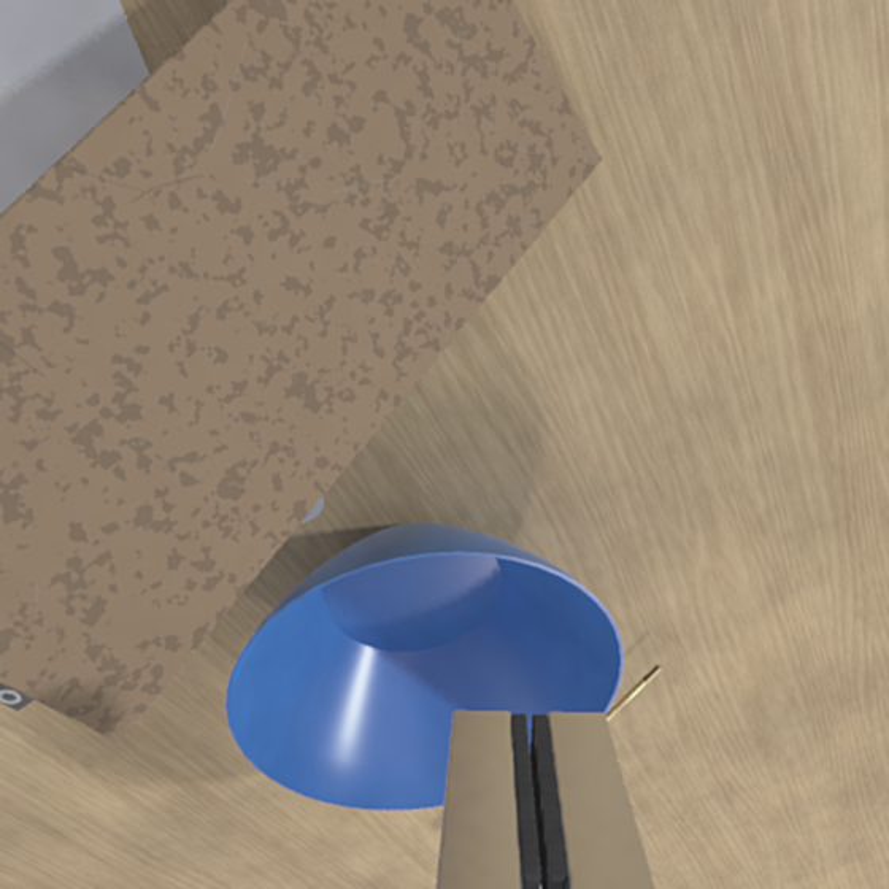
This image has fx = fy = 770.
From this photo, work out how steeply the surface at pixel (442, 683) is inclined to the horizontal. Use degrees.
53 deg
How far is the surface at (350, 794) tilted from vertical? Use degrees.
21 deg
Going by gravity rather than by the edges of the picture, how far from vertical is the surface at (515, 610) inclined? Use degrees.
37 deg
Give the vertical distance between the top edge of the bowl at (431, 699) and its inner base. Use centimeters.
5.0cm
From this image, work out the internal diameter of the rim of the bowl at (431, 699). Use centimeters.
13.3cm
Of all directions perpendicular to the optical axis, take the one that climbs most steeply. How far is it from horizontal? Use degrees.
36 deg
